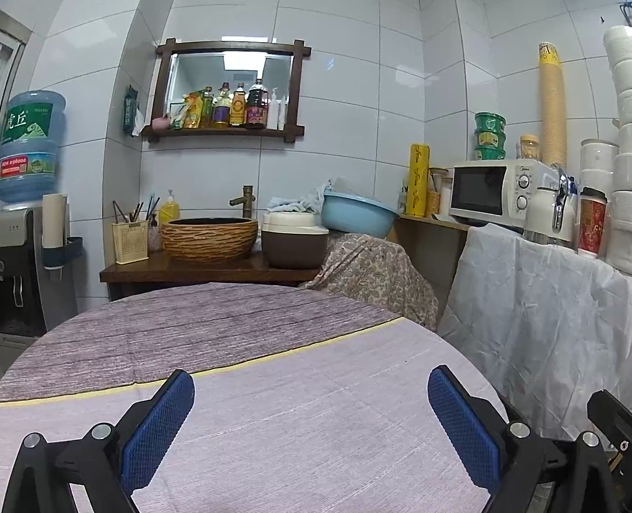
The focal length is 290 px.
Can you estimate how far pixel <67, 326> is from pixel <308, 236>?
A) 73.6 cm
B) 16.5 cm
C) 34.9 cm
A)

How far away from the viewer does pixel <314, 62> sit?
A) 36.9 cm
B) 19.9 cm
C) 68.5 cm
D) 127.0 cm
D)

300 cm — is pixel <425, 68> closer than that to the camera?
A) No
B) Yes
B)

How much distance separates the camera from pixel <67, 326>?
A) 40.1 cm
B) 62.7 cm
A)

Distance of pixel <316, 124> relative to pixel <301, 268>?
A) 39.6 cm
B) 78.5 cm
B)

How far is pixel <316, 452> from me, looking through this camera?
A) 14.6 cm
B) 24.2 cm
B)

